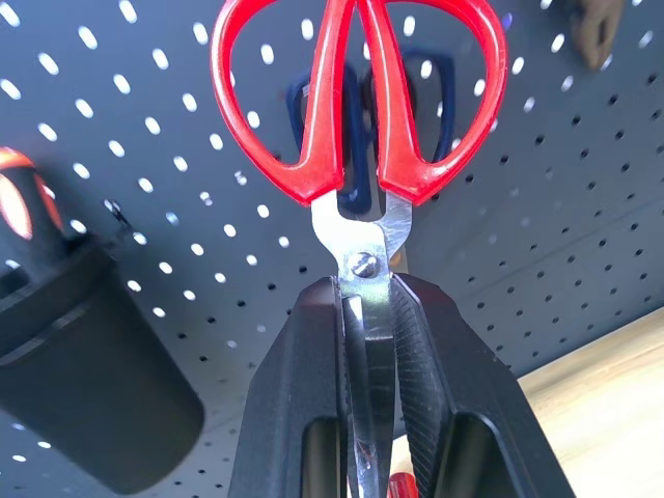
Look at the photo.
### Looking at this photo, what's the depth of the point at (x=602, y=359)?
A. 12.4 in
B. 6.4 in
A.

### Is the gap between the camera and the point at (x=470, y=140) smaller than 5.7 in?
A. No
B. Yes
B.

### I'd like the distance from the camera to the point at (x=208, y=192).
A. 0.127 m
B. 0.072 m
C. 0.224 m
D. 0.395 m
C.

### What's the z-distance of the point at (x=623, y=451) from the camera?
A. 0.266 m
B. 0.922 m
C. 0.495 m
A.

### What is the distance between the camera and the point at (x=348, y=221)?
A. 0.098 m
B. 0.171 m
A.

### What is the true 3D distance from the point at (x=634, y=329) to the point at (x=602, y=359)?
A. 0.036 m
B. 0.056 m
A.

